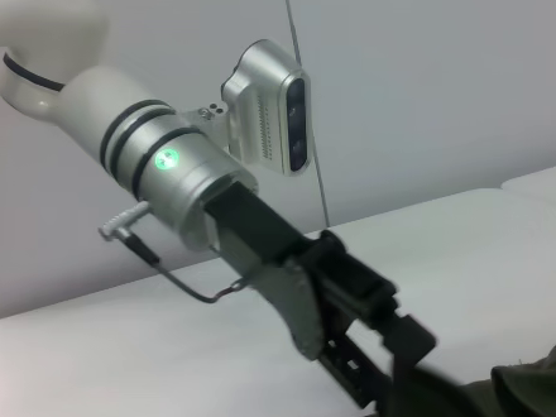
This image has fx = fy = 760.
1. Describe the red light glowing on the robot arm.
The light glowing on the arm is green, not red.
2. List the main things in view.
robot arm, black gripper, camera module, cable, white table, pale wall
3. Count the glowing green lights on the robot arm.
There is one glowing green light on the arm.
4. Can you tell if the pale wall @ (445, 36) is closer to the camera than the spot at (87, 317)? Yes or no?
no
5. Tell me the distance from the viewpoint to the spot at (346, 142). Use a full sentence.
The camera is separated from the spot at (346, 142) by 93.5 cm.
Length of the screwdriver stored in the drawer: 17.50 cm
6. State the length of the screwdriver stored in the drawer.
17.50 cm
